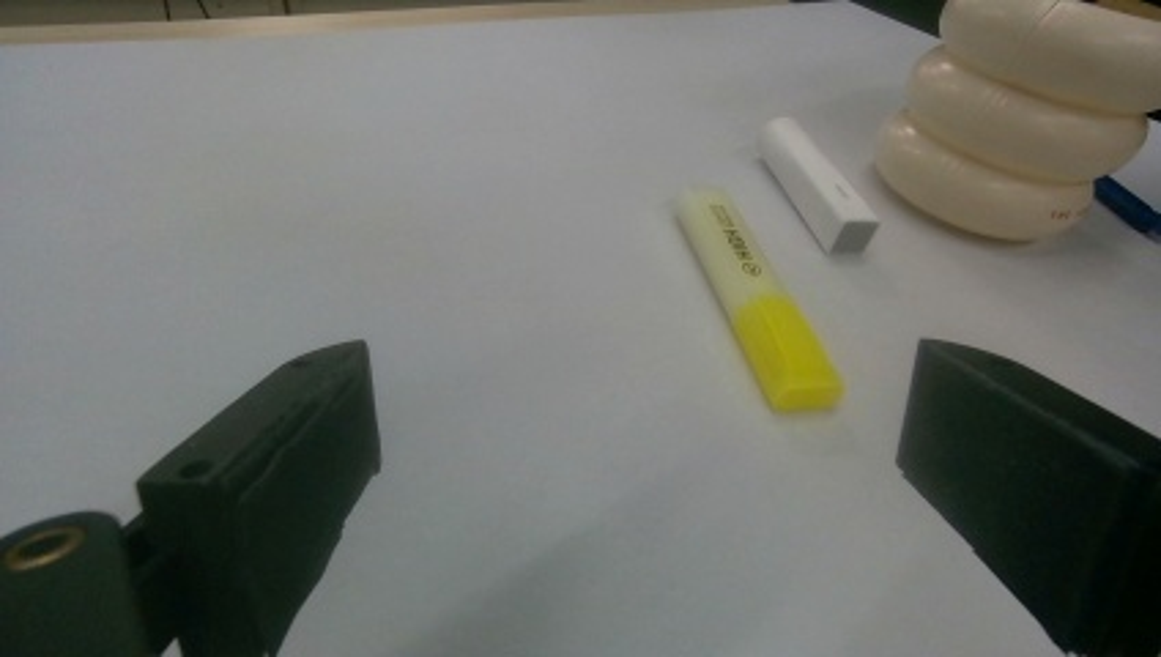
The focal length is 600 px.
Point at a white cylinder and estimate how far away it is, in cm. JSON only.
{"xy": [820, 182], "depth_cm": 26.9}
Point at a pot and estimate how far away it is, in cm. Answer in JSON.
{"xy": [1022, 124], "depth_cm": 24.8}
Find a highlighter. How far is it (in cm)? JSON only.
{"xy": [757, 297], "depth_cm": 21.1}
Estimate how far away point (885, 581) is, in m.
0.154
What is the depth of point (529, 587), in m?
0.142
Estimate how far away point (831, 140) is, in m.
0.351
